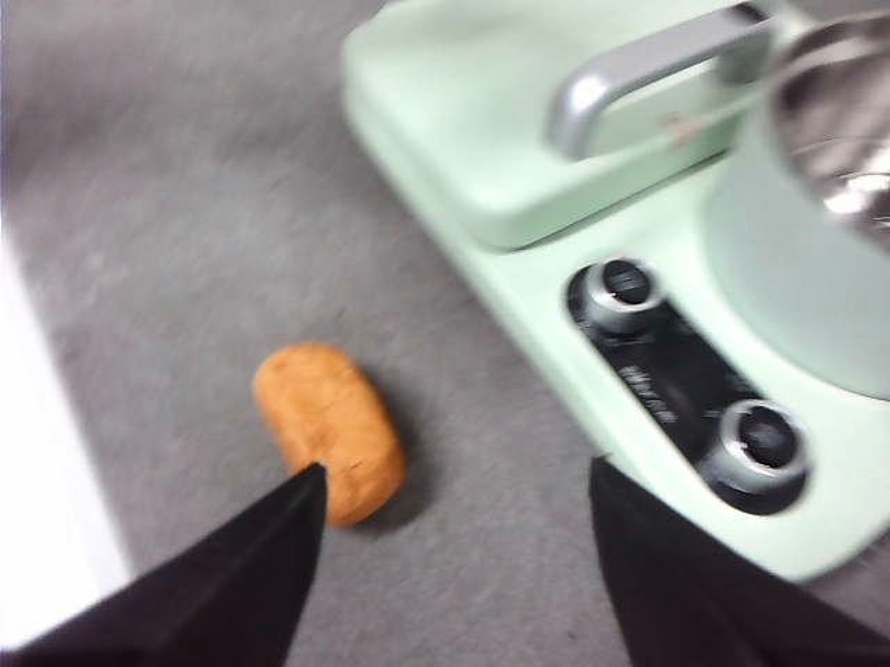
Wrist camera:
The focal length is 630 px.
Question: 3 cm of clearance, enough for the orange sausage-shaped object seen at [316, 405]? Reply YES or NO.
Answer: NO

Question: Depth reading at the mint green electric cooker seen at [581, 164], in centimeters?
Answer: About 30.4 cm from the camera.

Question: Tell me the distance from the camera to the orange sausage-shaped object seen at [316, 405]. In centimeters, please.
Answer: Looks like 27.9 cm.

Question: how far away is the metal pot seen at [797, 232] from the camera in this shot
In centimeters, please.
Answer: 24.9 cm.

